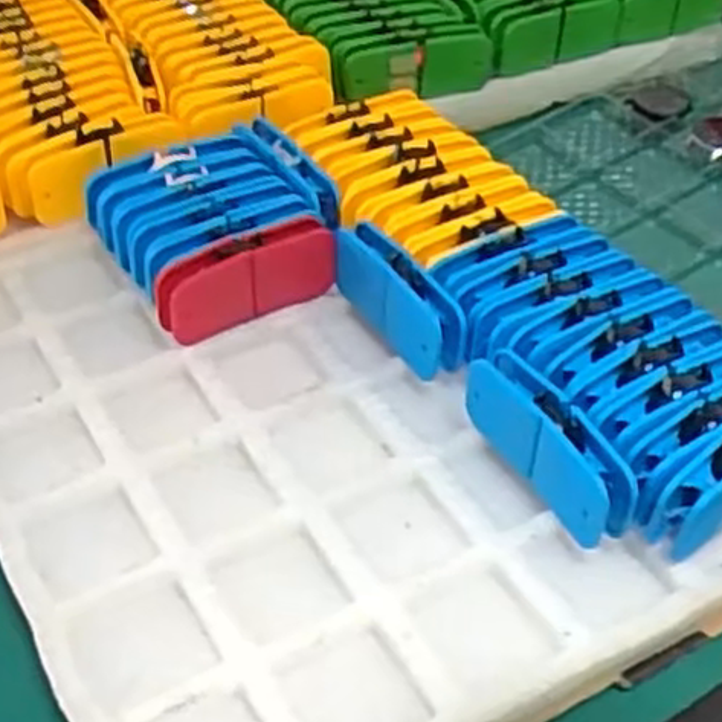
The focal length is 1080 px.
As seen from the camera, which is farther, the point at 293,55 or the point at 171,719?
the point at 293,55

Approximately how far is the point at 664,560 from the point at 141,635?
0.819 feet

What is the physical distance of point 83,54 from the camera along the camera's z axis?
2.588 ft

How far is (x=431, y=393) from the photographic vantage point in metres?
0.617

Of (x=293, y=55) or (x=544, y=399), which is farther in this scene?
(x=293, y=55)

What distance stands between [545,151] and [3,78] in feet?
1.288

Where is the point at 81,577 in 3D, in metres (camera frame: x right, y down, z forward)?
(-0.131, 0.102, 0.501)

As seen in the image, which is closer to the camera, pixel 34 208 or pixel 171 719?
pixel 171 719

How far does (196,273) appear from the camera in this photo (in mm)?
598

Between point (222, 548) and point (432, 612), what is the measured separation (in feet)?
0.349

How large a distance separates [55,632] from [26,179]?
325mm

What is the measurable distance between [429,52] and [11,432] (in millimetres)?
445

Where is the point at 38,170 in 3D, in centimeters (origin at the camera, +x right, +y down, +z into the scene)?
(-20.4, -12.0, 68.2)

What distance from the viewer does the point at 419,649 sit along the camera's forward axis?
18.79 inches

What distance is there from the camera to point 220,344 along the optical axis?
2.054ft

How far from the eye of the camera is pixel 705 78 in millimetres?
897

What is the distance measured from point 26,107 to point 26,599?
0.375m

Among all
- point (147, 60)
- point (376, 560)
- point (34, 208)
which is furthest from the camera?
point (147, 60)

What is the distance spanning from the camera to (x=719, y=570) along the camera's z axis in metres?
0.515

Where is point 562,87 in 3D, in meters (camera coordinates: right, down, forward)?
(0.160, -0.217, 0.874)

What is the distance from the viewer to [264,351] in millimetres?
630

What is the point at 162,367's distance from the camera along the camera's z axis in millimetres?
620

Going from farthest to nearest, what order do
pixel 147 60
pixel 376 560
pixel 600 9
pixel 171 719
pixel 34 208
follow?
pixel 600 9, pixel 147 60, pixel 34 208, pixel 376 560, pixel 171 719
